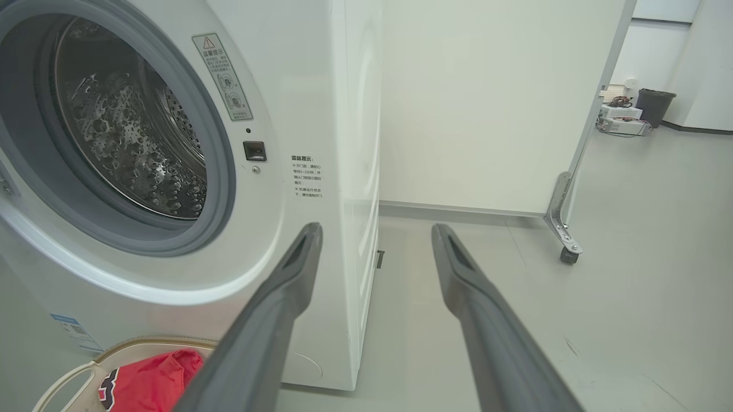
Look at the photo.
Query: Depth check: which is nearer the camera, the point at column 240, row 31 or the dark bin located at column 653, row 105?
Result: I'd say the point at column 240, row 31.
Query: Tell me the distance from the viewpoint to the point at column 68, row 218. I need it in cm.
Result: Looks like 36.5cm.
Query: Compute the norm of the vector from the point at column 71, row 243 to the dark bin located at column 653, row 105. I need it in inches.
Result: Around 146.4in.
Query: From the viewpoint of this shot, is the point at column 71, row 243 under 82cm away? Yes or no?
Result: Yes.
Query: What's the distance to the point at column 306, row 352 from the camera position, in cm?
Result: That's 43.5cm.
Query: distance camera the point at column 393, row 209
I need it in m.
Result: Roughly 1.085m from the viewpoint.
